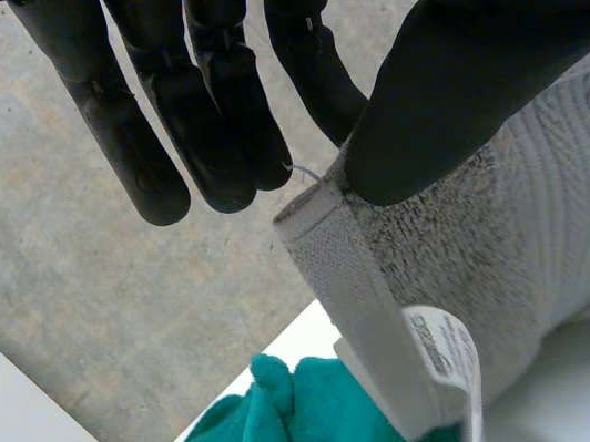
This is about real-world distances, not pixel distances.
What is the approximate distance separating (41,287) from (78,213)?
0.370ft

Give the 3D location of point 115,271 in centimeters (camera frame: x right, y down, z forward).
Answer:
(-25.0, 7.1, 59.7)

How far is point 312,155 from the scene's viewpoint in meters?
0.645

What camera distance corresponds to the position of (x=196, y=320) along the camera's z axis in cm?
61.8

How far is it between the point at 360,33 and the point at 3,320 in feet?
2.139

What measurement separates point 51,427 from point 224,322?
0.820ft

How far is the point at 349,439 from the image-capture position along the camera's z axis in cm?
30.3

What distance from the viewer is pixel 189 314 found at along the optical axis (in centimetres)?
61.6

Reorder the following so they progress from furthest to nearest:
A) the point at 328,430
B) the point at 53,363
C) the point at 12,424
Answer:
1. the point at 53,363
2. the point at 12,424
3. the point at 328,430

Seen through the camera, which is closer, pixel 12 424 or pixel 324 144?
pixel 12 424

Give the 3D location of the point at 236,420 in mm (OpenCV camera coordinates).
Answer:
(-50, 172, 373)

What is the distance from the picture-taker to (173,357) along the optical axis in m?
0.614

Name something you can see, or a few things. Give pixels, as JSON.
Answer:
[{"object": "white label", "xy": [438, 351]}]

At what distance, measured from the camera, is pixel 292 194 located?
0.640 metres

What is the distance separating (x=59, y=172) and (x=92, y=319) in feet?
0.684

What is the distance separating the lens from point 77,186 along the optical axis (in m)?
0.585

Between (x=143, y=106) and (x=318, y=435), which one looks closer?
(x=318, y=435)

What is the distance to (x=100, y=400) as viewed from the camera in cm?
59.6
